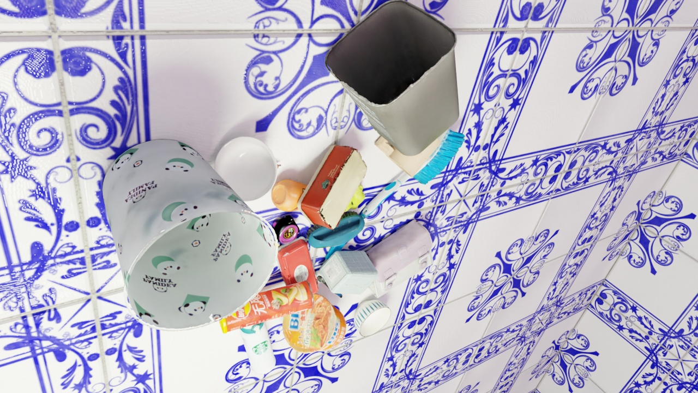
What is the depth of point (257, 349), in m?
1.218
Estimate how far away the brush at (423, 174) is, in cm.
124.7
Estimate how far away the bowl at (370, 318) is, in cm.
149.9
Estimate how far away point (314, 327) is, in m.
1.255
